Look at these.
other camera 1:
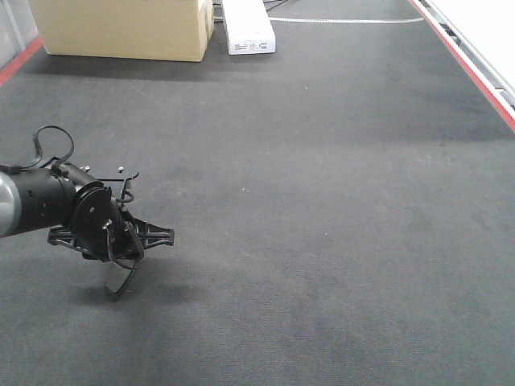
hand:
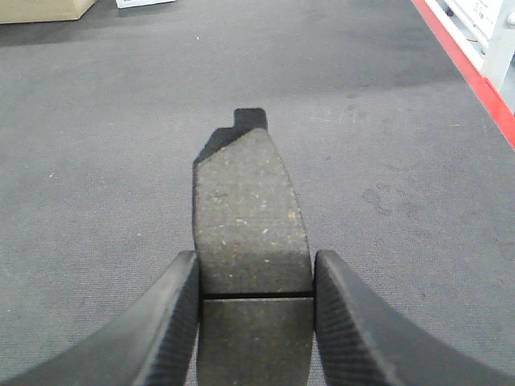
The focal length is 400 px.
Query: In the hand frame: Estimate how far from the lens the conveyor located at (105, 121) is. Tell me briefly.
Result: Roughly 63 centimetres from the viewpoint.
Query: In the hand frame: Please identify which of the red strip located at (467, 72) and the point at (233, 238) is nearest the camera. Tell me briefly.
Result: The point at (233, 238) is nearer the lens.
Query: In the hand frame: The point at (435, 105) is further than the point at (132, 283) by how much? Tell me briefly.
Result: About 17 centimetres further away.
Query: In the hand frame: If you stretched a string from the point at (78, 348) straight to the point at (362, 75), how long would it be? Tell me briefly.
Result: 66 centimetres or so.
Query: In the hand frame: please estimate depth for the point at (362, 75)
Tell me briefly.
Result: Estimated at 66 centimetres.
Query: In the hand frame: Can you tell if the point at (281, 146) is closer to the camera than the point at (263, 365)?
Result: no
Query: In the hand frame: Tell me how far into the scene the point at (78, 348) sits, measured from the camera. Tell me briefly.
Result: Maybe 7 centimetres.
